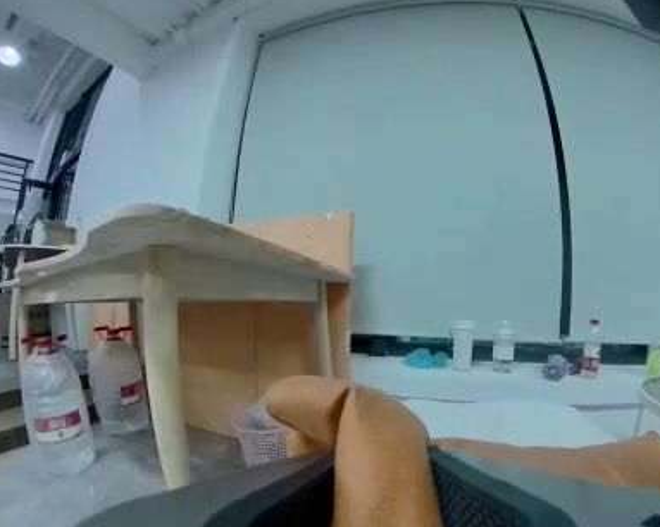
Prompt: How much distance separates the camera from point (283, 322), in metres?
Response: Approximately 1.008 m.

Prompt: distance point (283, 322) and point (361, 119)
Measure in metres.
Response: The distance is about 1.097 m.

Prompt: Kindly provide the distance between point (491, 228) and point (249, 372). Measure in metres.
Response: My estimate is 1.224 m.

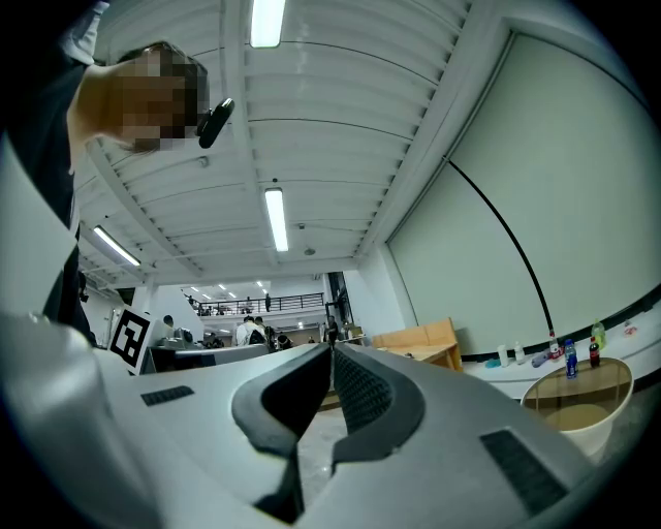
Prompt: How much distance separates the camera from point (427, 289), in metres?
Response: Approximately 1.990 m.

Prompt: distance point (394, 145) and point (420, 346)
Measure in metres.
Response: The distance is about 2.578 m.

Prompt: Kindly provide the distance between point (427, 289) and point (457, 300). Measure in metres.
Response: My estimate is 0.501 m.

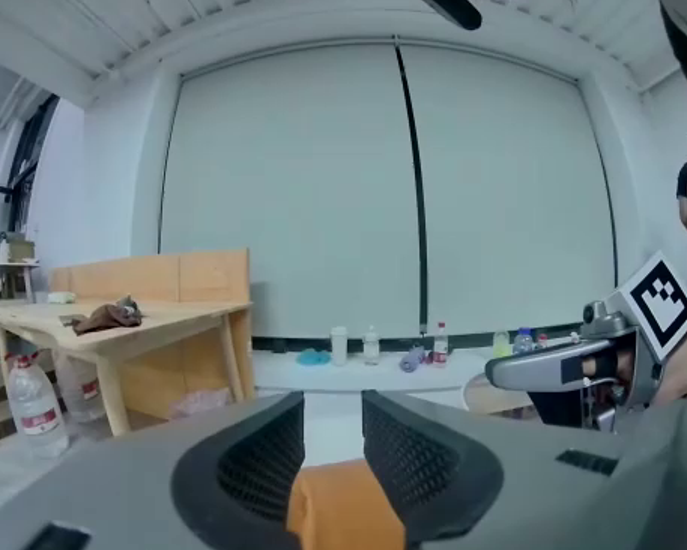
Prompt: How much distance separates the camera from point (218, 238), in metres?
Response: Approximately 1.291 m.

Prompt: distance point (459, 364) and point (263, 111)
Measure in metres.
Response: The distance is about 1.938 m.

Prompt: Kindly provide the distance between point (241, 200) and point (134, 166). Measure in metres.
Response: My estimate is 0.831 m.

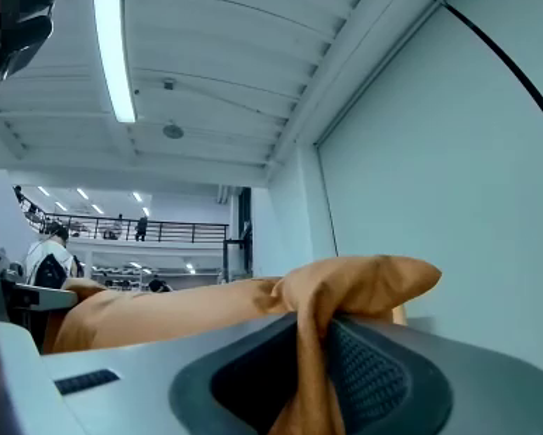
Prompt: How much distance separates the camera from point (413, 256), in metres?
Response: Approximately 1.034 m.

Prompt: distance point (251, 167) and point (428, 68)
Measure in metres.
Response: The distance is about 2.611 m.

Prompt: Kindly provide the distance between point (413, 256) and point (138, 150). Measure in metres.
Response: My estimate is 3.295 m.

